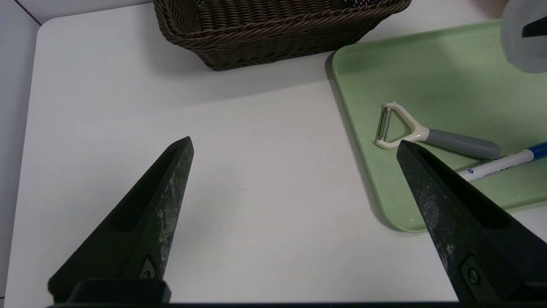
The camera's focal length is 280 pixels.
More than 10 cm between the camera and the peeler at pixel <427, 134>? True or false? true
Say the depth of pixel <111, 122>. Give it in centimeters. 37.3 cm
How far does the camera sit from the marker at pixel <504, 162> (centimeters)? 32.5 cm
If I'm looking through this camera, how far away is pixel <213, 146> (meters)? 0.357 m
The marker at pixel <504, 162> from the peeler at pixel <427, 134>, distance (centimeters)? 9.2 cm
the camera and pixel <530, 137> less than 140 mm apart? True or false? false
